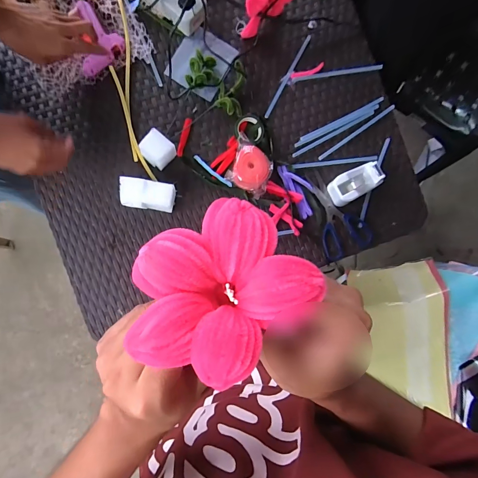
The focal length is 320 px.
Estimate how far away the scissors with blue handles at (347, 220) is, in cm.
64.1
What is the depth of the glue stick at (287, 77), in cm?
64.3
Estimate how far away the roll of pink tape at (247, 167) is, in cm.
61.5
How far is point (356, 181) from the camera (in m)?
0.606
